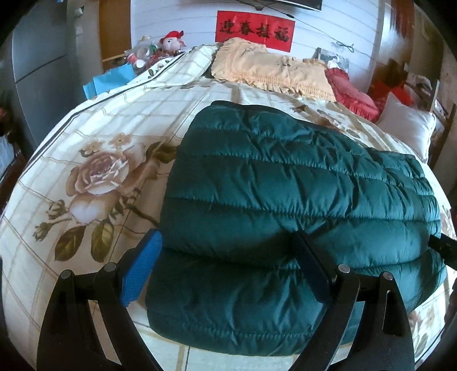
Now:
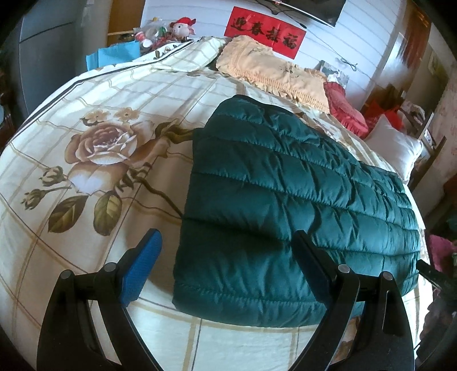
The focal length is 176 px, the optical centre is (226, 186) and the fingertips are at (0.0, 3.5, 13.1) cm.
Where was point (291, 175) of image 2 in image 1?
[267, 188]
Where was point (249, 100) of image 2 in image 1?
[228, 105]
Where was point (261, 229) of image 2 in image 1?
[230, 258]
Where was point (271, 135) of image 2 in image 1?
[247, 142]
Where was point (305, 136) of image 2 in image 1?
[293, 134]
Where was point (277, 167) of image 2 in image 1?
[250, 180]
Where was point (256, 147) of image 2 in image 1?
[228, 159]
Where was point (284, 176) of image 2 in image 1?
[259, 190]
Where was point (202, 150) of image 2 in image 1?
[173, 171]
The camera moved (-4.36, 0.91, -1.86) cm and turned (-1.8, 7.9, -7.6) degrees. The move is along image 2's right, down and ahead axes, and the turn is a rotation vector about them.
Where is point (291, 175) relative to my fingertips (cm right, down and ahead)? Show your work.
Match in image 1: (267, 188)
Lens distortion: small
Corrected for the turn = (267, 188) rotated by (1.8, -7.9, 7.6) degrees = (242, 186)
Disparity in x = 242 - 291 = -49 px
Pixels from centre = 242 - 226 = 16 px
Depth = (focal length * move right - pixels from centre * move ahead) / disparity = (176 * (-4.36) - 16 * (-1.86)) / (-49) = (-767.36 - (-29.76)) / (-49) = -737.6 / (-49) = 15.1 cm
Right of the camera: about 5.8 cm
Down from the camera: about -1.0 cm
Offset = (right, down, depth) - fingertips = (5.8, -1.0, 15.1) - (0.0, 3.5, 13.1) = (5.8, -4.5, 2.0) cm
If I closed now, would that point be between the fingertips? no
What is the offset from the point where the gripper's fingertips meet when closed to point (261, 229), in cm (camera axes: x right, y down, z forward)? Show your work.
Match in image 1: (230, 258)
Lens distortion: small
Corrected for the turn = (230, 258) rotated by (1.8, -7.9, 7.6) degrees = (197, 251)
Disparity in x = 197 - 261 = -64 px
Pixels from centre = 197 - 226 = -29 px
Depth = (focal length * move right - pixels from centre * move ahead) / disparity = (176 * (-4.36) - (-29) * (-1.86)) / (-64) = (-767.36 - 53.94) / (-64) = -821.3 / (-64) = 12.8 cm
Right of the camera: about 2.7 cm
Down from the camera: about 3.2 cm
Offset = (right, down, depth) - fingertips = (2.7, 3.2, 12.8) - (0.0, 3.5, 13.1) = (2.7, -0.3, -0.3) cm
If I closed now, would that point be between the fingertips? maybe
